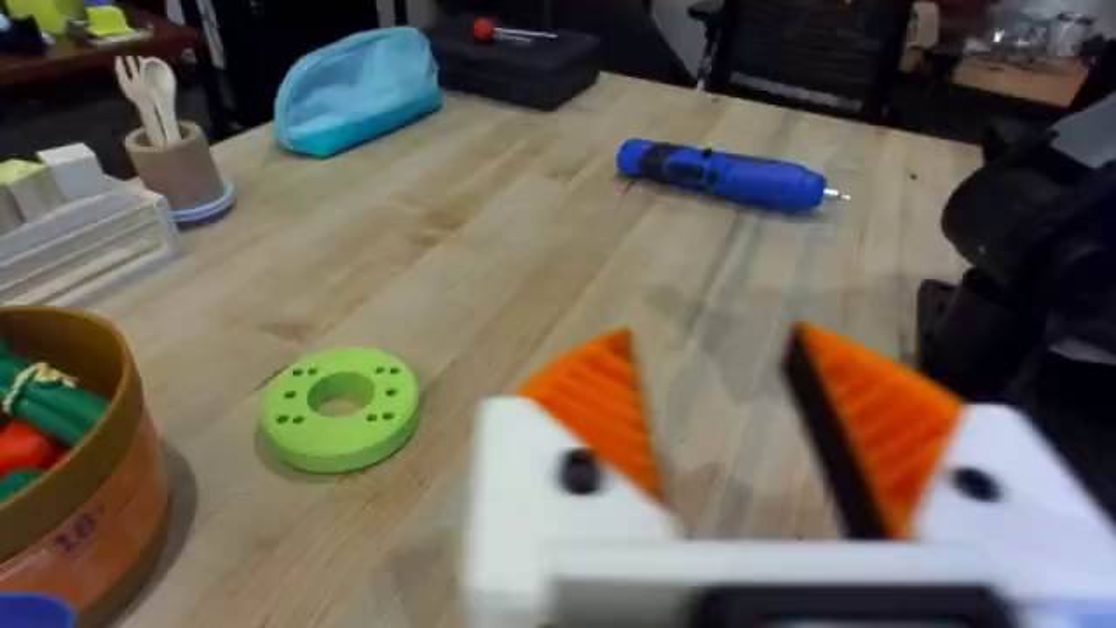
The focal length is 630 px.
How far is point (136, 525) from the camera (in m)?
0.272
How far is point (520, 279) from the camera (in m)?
0.508
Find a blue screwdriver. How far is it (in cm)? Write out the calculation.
Position in the image: (719, 175)
Opposite edges: (615, 159), (846, 197)
Apparent span = √((846 - 615)² + (197 - 159)²) = 234 px
Real span ≈ 23.6 cm
Distance from the camera = focal length · real span / apparent span = 630 · 23.6 / 234 = 63.5 cm
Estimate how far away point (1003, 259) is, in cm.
33.5
